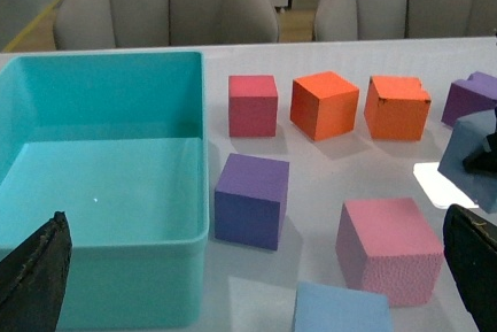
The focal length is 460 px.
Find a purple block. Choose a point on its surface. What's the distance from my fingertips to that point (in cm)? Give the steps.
Where the fingertips would meet: at (243, 210), depth ≈ 10.2 cm
Purple block: at (250, 195), depth ≈ 39.0 cm
Forward = object depth − fingertip depth = 39.0 − 10.2 = 28.8 cm
Right of the fingertips ≈ 3.2 cm
Down from the fingertips ≈ 4.8 cm
Straight-line distance = √(forward² + right² + down²) = √(28.8² + 3.2² + 4.8²) = 29.4 cm
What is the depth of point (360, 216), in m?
0.367
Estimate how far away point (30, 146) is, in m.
0.576
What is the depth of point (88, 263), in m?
0.300
